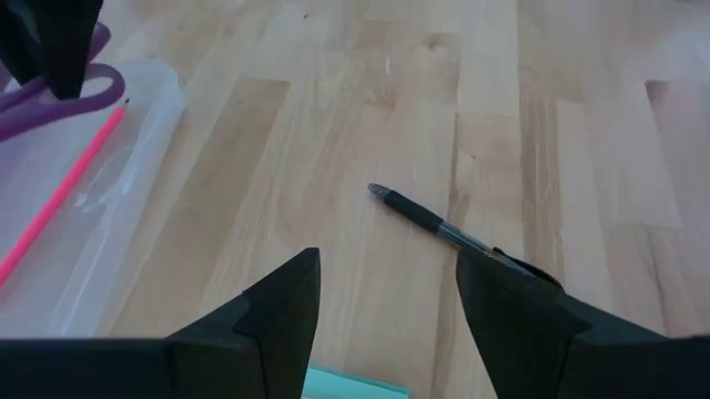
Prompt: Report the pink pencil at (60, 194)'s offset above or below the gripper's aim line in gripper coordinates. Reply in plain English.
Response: Move 1.0in down.

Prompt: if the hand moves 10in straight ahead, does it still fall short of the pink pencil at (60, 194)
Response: No

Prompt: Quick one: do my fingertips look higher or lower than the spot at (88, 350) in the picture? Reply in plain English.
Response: In the picture, the fingertips appear higher than the spot at (88, 350).

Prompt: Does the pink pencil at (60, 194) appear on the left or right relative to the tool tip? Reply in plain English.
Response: Easy: left.

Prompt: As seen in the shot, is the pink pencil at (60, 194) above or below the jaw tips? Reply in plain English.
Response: In the shot, the pink pencil at (60, 194) is above the jaw tips.

